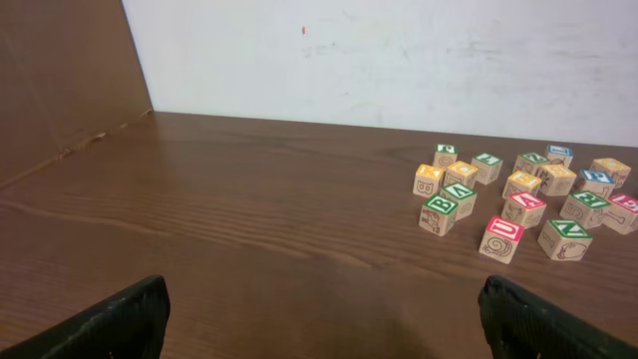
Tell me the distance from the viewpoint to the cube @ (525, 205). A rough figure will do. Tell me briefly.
The cube @ (525, 205) sits about 35 cm away.
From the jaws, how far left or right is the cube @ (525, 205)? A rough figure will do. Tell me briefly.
Estimate: 22 cm right.
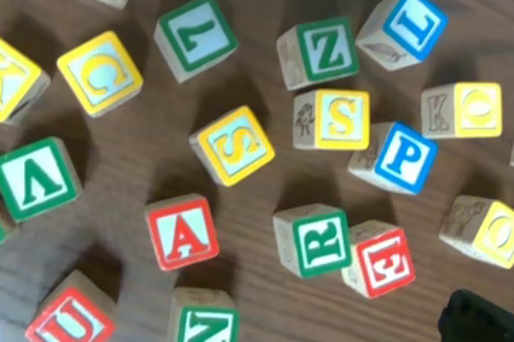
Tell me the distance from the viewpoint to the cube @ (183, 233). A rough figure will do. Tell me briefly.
The cube @ (183, 233) sits about 22 cm away.
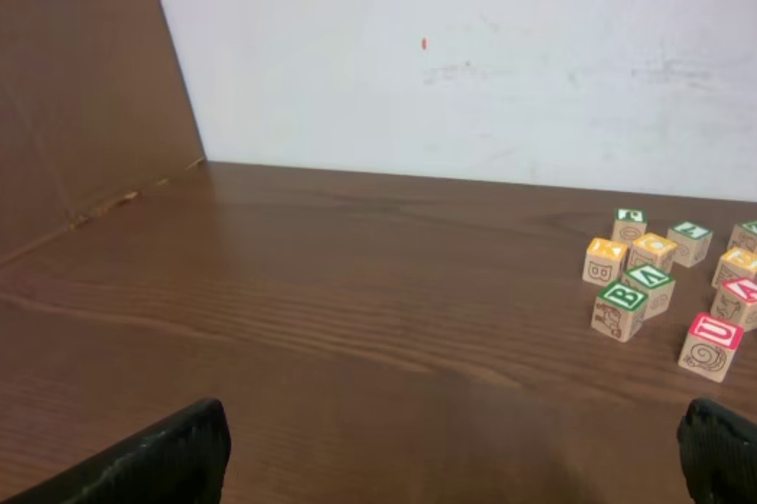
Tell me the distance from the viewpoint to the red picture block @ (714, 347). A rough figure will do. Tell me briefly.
The red picture block @ (714, 347) sits about 31 cm away.
